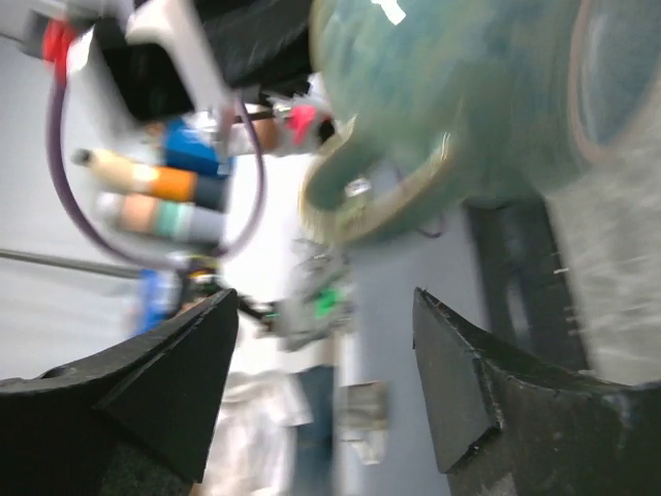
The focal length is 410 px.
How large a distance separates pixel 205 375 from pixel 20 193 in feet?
12.56

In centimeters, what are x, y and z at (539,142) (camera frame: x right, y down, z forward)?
(5.6, -2.9, 11.2)

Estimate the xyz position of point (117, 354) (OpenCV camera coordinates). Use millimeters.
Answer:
(-48, 24, 87)

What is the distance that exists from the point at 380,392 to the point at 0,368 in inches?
131.79

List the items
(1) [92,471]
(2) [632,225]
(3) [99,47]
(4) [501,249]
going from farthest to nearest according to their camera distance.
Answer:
1. (4) [501,249]
2. (2) [632,225]
3. (3) [99,47]
4. (1) [92,471]

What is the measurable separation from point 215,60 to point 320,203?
95mm

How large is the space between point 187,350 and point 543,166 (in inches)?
4.28

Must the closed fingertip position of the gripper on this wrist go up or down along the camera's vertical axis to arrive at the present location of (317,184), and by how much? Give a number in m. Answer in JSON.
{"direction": "up", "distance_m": 0.040}

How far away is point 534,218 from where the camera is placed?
18.45 inches

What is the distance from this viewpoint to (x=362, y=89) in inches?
4.76

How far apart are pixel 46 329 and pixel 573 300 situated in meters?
3.60

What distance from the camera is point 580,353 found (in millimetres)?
386

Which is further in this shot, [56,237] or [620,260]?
[56,237]

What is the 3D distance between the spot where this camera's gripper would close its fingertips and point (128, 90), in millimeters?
131

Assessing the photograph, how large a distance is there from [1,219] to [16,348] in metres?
0.97

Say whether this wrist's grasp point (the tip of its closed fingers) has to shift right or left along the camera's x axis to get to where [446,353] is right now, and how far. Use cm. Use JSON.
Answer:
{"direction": "right", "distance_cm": 3.2}

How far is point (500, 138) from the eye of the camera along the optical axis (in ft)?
0.36

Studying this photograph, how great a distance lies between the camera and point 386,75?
11.4 cm

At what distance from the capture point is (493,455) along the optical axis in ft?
0.23

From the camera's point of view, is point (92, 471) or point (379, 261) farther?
point (379, 261)

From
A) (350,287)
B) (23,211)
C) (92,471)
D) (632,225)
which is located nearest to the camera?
(92,471)

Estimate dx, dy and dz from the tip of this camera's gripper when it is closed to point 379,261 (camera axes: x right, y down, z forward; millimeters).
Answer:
(90, 14, 685)

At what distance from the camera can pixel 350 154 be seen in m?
0.14

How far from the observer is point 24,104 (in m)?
3.12

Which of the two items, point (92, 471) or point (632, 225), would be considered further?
point (632, 225)

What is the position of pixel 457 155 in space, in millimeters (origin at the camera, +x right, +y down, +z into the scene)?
(32, -25, 111)

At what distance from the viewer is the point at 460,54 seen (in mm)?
101
